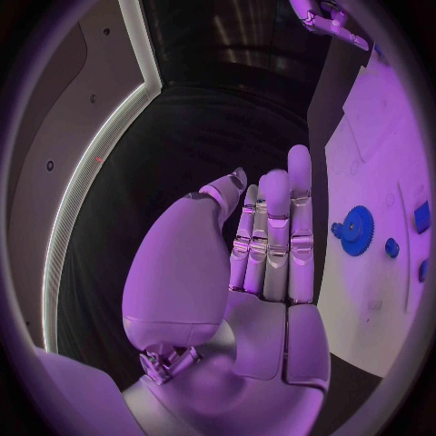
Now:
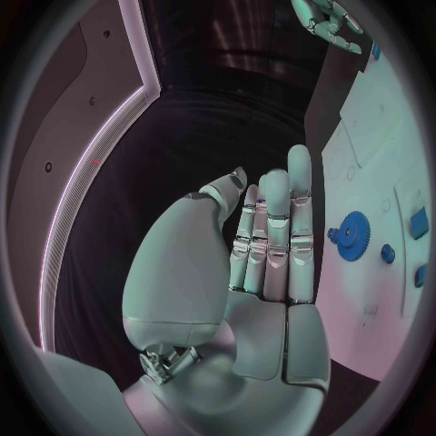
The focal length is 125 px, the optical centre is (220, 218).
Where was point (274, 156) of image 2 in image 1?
[276, 153]
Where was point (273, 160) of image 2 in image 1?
[275, 157]
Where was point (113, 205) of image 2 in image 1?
[116, 202]
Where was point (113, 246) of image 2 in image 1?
[115, 243]
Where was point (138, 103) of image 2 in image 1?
[139, 100]
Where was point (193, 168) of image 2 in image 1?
[195, 164]
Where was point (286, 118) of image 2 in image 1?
[288, 114]
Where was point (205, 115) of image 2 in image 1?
[207, 111]
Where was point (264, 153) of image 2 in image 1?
[267, 148]
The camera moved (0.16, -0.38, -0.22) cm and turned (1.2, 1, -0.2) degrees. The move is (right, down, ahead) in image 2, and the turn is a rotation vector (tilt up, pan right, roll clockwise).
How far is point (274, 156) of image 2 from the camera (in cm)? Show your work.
Same point in image 1: (276, 153)
Lens distortion: too large to triangulate
Depth ≈ 72.4 cm
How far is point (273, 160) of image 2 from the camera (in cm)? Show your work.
Same point in image 1: (275, 157)
Lens distortion: too large to triangulate
Depth ≈ 71.4 cm
